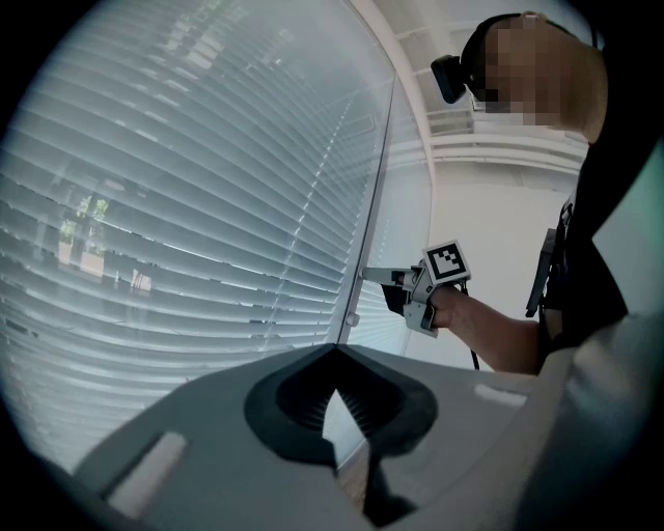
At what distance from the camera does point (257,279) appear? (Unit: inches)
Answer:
8.3 in
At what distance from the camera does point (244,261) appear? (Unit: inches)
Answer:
7.6 in
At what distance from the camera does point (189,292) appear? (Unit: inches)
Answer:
5.5 in
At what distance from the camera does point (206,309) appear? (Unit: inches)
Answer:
6.2 in
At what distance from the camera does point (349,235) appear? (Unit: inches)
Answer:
14.3 in
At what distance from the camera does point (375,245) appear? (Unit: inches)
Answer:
19.2 in
